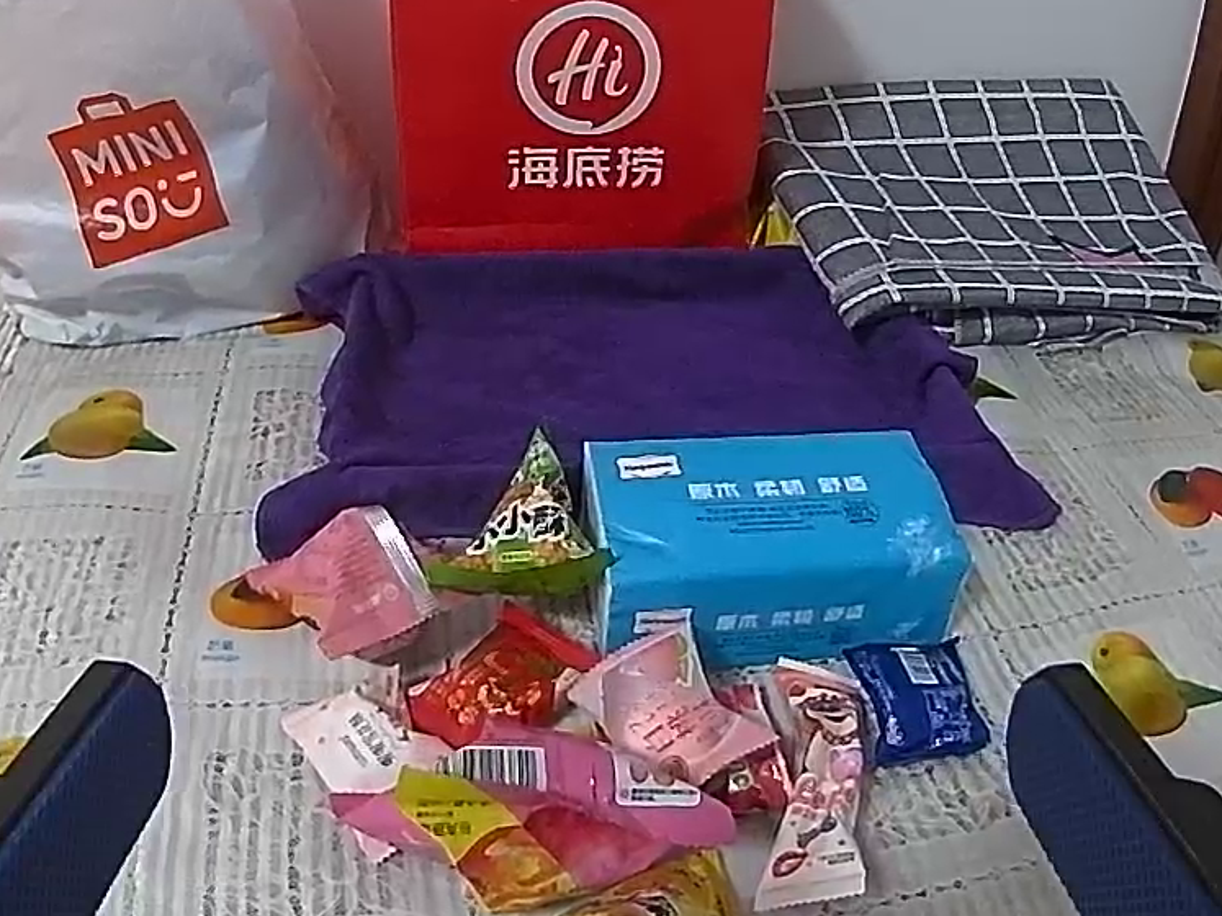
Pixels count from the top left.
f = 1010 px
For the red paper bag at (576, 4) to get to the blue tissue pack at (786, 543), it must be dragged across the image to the right.
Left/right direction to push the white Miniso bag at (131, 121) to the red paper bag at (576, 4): right.
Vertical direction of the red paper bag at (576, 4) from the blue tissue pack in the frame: up
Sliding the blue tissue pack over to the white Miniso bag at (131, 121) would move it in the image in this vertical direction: up.
